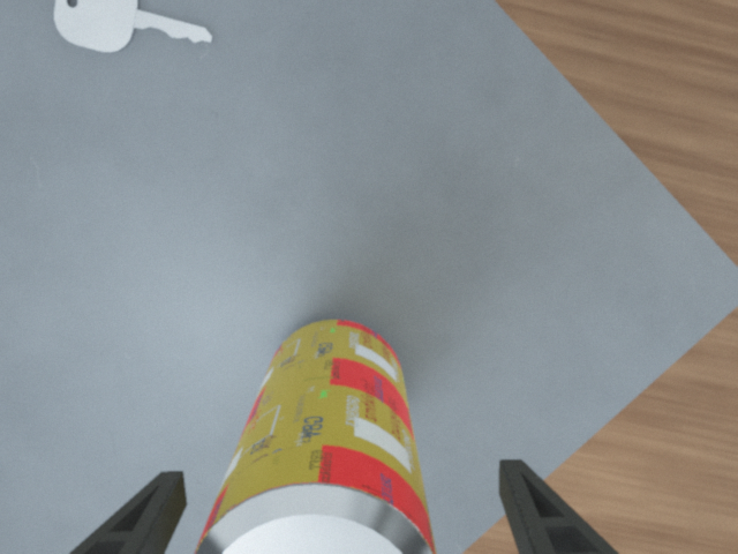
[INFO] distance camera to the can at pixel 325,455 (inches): 5.6
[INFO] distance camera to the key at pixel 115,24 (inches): 9.2
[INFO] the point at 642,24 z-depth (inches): 9.4
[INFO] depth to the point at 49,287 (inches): 10.0
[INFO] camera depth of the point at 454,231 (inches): 9.9
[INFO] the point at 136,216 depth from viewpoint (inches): 9.8
